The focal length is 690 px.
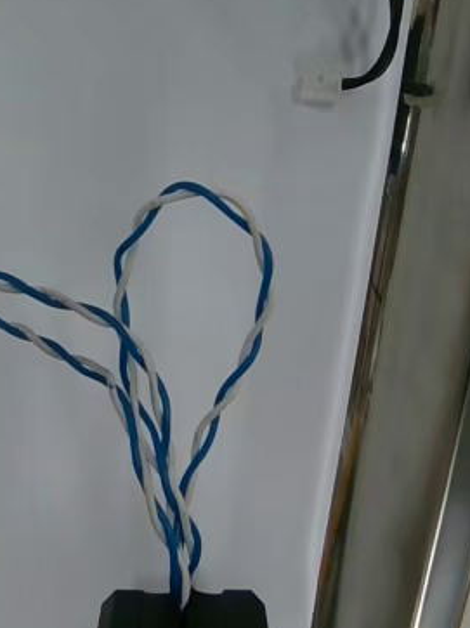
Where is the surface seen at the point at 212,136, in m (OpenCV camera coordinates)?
(-0.005, -0.037, 0.139)

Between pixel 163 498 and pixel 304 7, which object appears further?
pixel 163 498

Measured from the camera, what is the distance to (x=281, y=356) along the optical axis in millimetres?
160

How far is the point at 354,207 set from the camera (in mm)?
150

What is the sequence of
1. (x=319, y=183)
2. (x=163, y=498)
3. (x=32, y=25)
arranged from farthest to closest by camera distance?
(x=163, y=498), (x=319, y=183), (x=32, y=25)

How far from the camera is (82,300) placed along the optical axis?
0.15m

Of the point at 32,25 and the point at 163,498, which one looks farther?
the point at 163,498

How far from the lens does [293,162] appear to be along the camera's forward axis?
0.14 metres

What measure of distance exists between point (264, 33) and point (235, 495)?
107mm

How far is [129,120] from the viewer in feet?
0.44

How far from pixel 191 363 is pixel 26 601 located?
76 millimetres

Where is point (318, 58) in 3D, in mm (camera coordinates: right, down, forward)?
(17, -52, 137)

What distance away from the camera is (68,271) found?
144 millimetres

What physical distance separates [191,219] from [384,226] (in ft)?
0.14

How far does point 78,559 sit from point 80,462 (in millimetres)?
28

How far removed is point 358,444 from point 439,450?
0.089 feet

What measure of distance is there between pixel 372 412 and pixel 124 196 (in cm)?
7.6

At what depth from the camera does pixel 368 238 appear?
15.3 cm

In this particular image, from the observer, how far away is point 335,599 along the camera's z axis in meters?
0.18

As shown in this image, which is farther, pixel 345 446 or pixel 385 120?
pixel 345 446

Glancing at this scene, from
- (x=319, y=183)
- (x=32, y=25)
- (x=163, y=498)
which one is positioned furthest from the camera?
(x=163, y=498)

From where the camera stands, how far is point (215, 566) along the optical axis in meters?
0.18

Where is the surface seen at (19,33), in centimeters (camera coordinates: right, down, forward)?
(-4.1, -5.4, 12.6)
